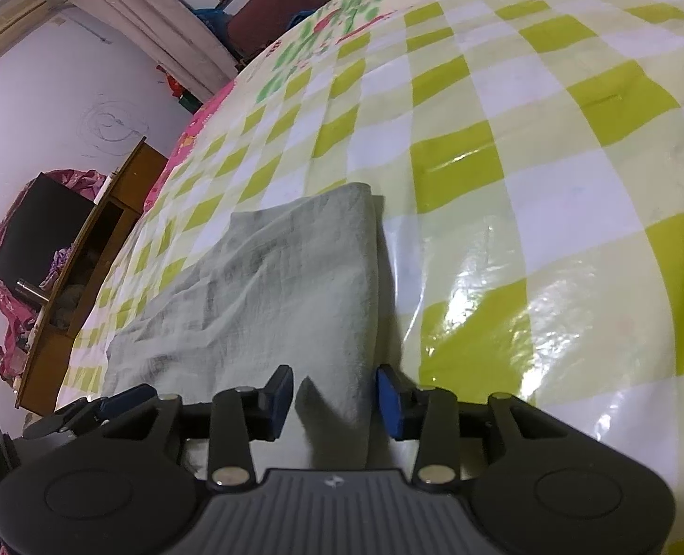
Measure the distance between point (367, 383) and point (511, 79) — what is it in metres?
0.211

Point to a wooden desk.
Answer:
(99, 257)

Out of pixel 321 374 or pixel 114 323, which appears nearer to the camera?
pixel 321 374

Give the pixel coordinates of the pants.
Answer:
[281,281]

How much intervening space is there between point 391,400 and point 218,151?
1.931ft

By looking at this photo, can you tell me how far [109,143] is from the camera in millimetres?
1742

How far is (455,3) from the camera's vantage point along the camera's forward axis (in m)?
0.330

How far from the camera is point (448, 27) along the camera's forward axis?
0.982ft

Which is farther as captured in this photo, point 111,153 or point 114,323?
point 111,153

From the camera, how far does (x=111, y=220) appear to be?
4.484 ft

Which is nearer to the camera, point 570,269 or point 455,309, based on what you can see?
point 570,269

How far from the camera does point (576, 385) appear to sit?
3.64 inches

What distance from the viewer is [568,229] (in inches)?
4.79

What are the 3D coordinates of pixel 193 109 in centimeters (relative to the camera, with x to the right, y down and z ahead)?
(-109.2, -126.2, 223.5)

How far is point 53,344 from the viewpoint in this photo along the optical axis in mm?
1028

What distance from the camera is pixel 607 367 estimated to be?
87 millimetres

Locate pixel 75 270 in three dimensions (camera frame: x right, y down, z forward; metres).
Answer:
(-1.175, -0.043, 1.223)

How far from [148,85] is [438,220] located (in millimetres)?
2687

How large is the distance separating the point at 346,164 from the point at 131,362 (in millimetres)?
288
